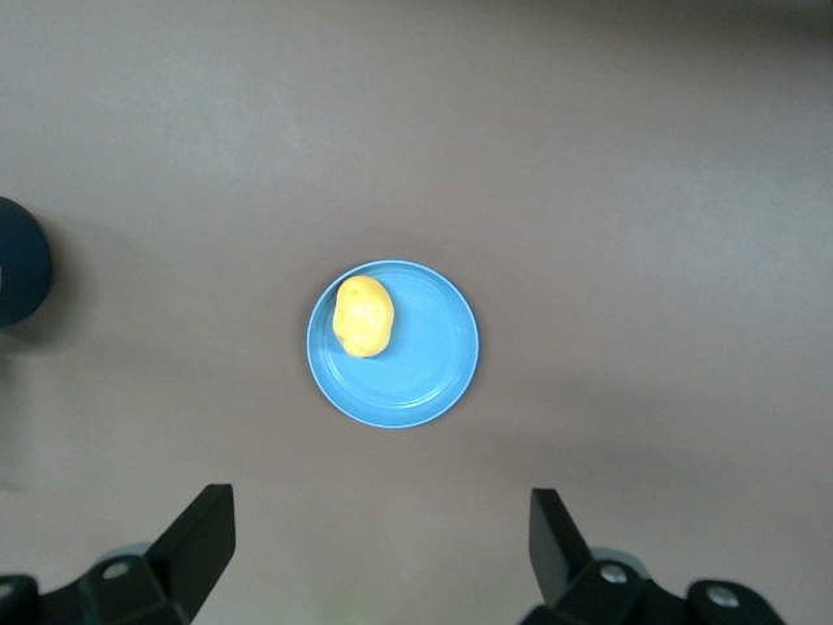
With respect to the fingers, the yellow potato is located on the left.
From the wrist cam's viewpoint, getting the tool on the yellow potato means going up.
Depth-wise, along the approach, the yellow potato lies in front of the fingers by 392 mm.
